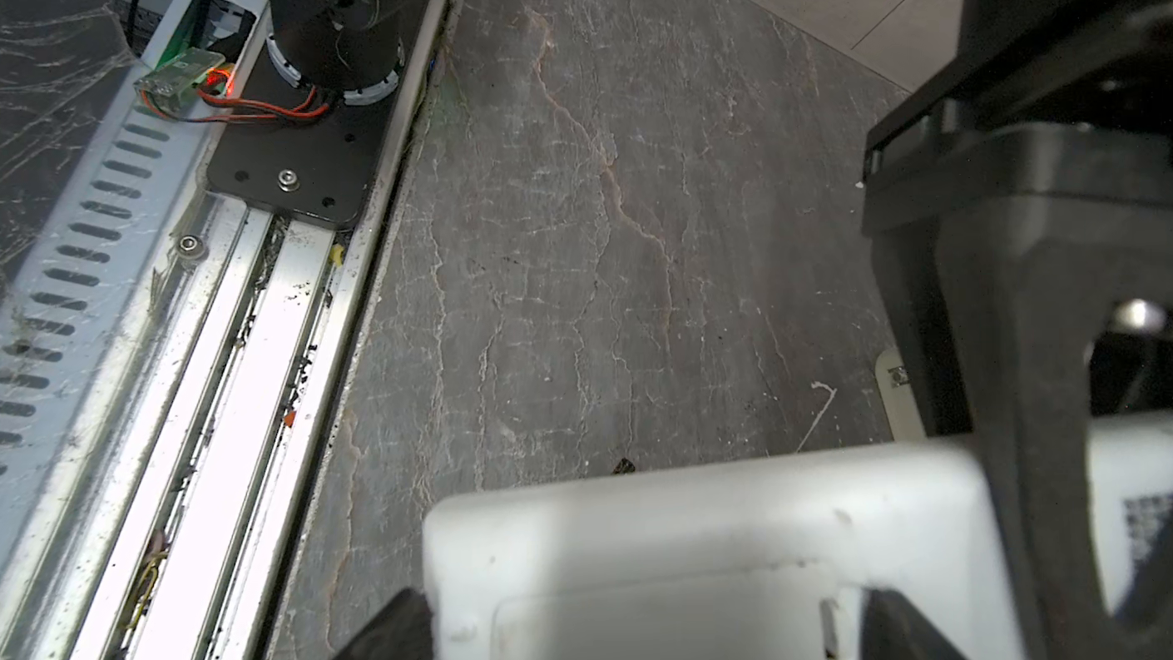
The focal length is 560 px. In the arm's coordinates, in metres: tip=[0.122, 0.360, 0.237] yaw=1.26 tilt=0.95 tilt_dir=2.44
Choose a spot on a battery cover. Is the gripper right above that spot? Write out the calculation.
Battery cover: pixel (666, 626)
Where the gripper would land: (643, 615)
Gap right in the image ≈ 0.005 m
Gap up in the image ≈ -0.002 m
Image right, in the arm's axes = (cos(yaw), sin(yaw)) = (cos(1.26), sin(1.26)) = (0.306, 0.952)
Image up, in the arm's axes = (-sin(yaw), cos(yaw)) = (-0.952, 0.306)
Move = gap right × image right + gap up × image up = 0.005 × (0.306, 0.952) + (-0.002) × (-0.952, 0.306) = (0.003, 0.004) m
Target = tip + move = (0.122, 0.360) + (0.003, 0.004) = (0.125, 0.364) m
Distance to move = √(0.003² + 0.004²) = 0.005 m
Lined up (within 0.02 m)? 0.005 < 0.02, so yes
